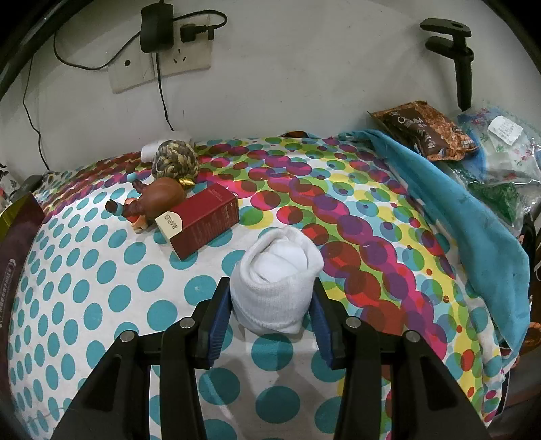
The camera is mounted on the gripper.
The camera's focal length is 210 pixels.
**Left or right: in which direction does the woven ball need to move to be horizontally centred, with the camera kept still?**
Right

**Compared with 9 centimetres, is the red carton seen at (x=209, y=213) narrower? (yes/no)**
Yes

**Should the brown toy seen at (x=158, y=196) be moved right or left so that it lands in the horizontal middle of the photo?**
Right

**Work out the camera-relative left/right, up/down and forward/back move that takes the brown toy seen at (x=158, y=196) to the spot where the red carton seen at (x=209, y=213) is. (in cm)**
4.7 centimetres right / 1.5 centimetres down / 0.6 centimetres back

